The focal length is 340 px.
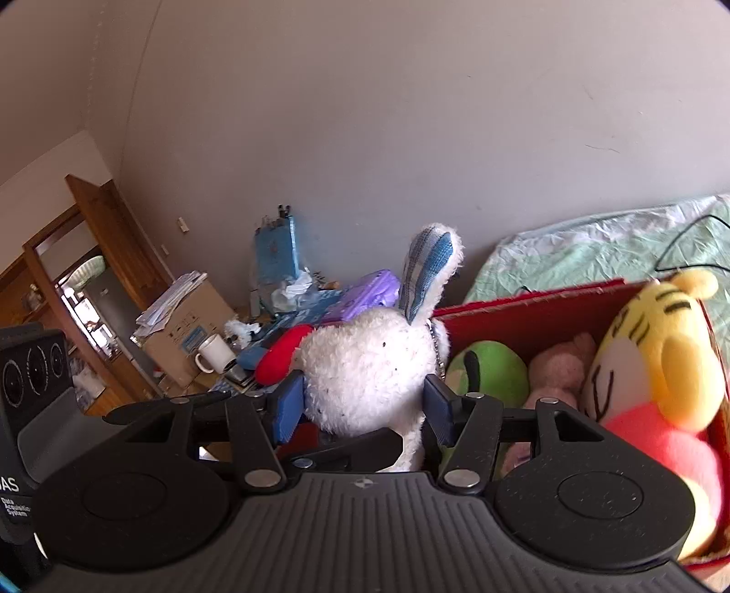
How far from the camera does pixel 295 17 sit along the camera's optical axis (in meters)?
0.573

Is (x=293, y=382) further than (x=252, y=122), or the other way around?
(x=252, y=122)

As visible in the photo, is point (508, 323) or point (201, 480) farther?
point (508, 323)

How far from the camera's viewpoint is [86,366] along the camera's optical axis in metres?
1.814

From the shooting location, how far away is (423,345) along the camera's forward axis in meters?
0.138

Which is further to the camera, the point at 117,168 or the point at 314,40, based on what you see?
the point at 117,168

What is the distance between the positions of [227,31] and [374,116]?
0.539 meters

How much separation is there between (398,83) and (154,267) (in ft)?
7.233

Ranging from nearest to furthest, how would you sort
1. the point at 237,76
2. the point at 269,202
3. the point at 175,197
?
the point at 237,76, the point at 269,202, the point at 175,197

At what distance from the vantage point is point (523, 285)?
48.6 centimetres

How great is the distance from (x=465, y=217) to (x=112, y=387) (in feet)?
8.150

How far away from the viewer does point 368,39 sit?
540 millimetres

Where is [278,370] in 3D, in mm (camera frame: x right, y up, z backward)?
(-169, -145, -640)

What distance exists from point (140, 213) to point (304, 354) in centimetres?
242.3

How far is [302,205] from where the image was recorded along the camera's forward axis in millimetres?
961

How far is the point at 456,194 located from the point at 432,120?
162 mm

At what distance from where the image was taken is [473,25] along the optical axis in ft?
1.391

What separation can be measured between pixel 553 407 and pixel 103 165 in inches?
114.67

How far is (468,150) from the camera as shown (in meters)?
0.595

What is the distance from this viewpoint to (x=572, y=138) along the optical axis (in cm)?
45.9

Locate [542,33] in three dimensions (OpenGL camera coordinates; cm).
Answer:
(28.5, 42.2, -37.0)

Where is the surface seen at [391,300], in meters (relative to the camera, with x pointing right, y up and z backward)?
(0.052, -0.009, -0.680)

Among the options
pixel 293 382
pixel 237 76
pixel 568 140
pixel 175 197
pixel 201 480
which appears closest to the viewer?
pixel 201 480
